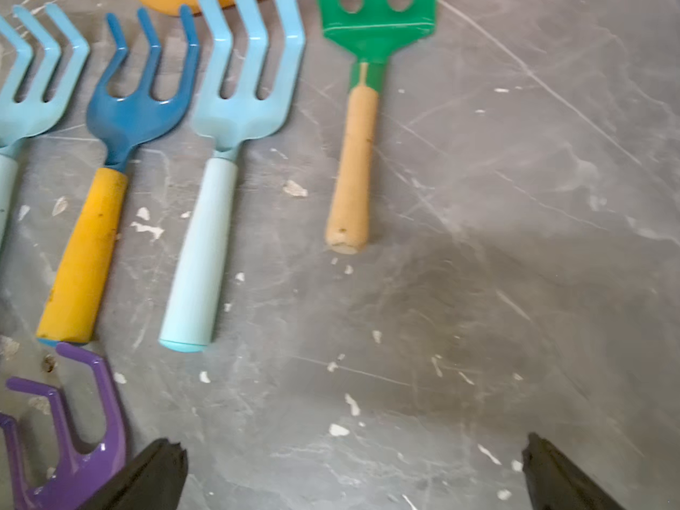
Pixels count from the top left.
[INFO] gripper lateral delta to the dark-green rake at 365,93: Right: 0.5 in
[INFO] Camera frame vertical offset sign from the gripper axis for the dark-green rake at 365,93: Up
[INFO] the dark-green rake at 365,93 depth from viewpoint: 8.2 in
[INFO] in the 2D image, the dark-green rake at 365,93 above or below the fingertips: Above
